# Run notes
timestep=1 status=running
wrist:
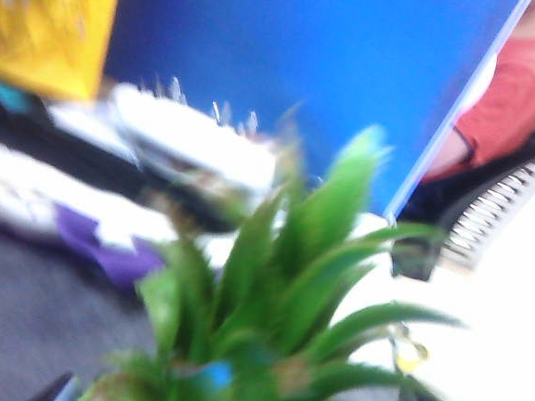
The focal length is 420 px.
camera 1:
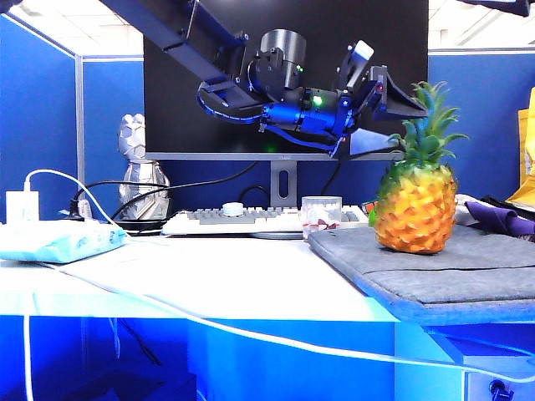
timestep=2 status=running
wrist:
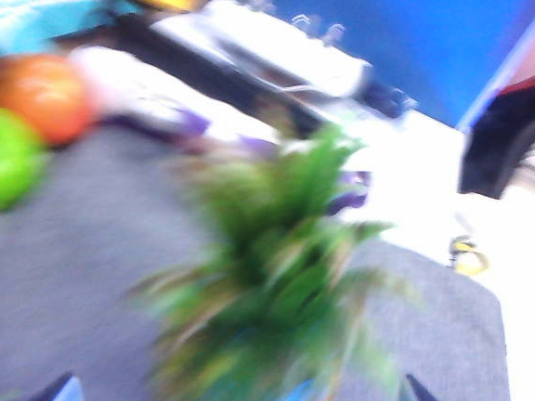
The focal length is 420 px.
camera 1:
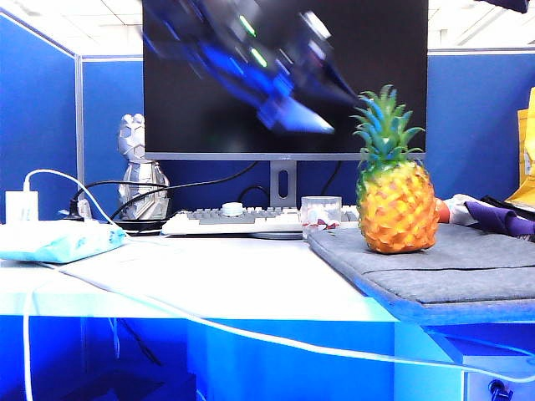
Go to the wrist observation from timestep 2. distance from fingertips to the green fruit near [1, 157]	28.7 cm
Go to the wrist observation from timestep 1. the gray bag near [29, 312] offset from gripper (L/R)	Left: 14.6 cm
